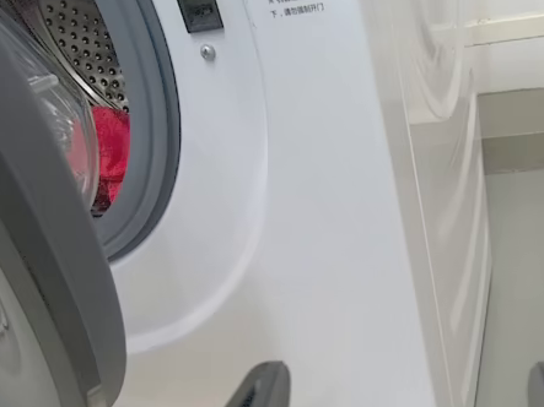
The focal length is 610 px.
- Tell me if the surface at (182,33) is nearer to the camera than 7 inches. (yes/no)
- No.
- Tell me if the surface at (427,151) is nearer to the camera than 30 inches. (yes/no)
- Yes.
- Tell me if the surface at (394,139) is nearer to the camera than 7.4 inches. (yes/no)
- No.
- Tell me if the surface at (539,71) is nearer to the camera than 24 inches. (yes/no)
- No.
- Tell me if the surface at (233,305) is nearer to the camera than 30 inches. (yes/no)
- Yes.
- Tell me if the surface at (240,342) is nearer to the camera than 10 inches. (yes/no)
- No.
